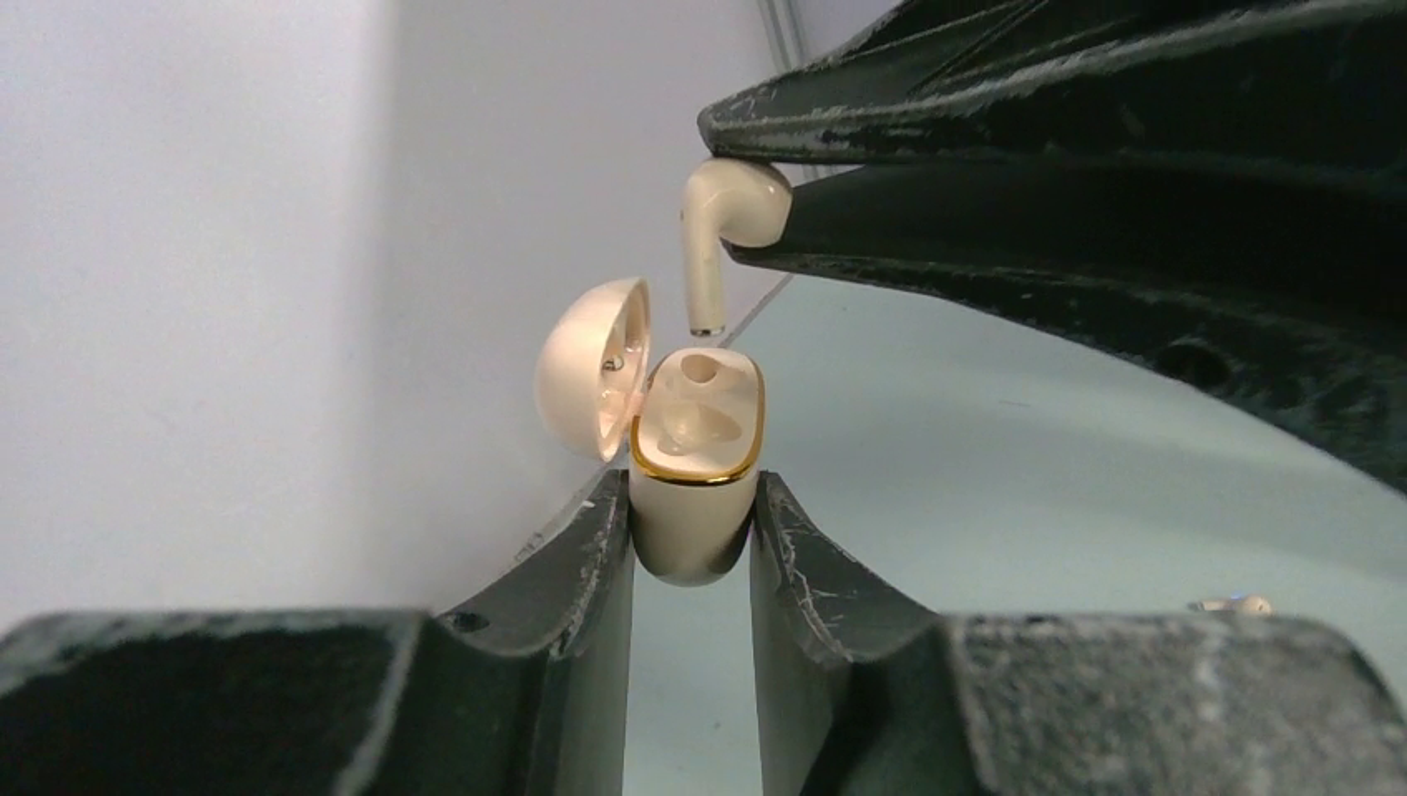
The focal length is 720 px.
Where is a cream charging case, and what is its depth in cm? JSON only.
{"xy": [691, 410], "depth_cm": 13.0}
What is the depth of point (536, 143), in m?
0.605
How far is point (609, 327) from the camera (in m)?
0.120
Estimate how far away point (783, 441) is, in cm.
63.5
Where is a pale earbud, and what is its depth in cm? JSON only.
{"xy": [735, 211], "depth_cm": 12.1}
